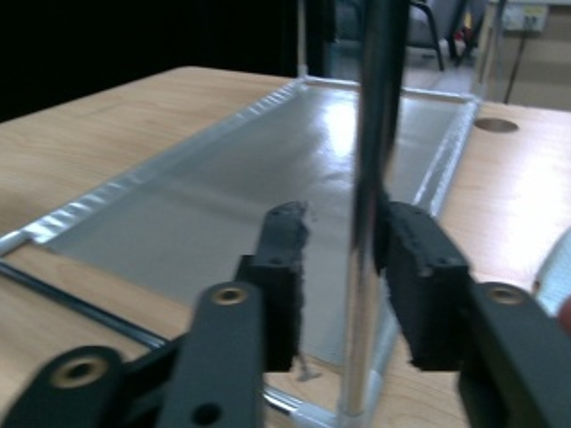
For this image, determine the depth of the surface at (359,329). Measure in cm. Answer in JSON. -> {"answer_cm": 11.8}
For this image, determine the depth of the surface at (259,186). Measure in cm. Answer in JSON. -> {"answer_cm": 33.8}
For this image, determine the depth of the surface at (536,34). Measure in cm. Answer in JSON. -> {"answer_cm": 128.9}
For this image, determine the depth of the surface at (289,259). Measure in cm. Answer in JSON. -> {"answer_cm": 7.8}
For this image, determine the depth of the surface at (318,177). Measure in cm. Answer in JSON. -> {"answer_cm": 34.5}
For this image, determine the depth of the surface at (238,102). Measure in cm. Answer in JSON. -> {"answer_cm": 53.5}
